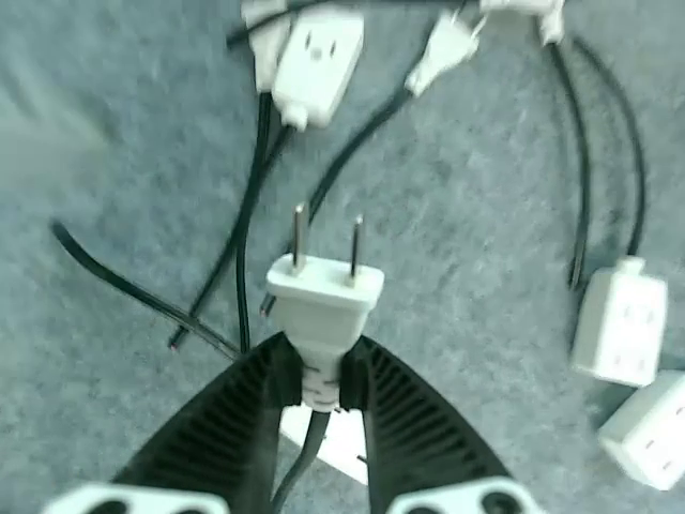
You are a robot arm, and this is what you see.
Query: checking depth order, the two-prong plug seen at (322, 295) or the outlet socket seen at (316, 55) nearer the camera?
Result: two-prong plug
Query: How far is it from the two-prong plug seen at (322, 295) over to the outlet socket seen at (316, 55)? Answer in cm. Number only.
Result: 16
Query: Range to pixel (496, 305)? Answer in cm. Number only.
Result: 23
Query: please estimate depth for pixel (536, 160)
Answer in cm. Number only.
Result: 24
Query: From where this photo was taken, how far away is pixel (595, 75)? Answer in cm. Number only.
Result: 25
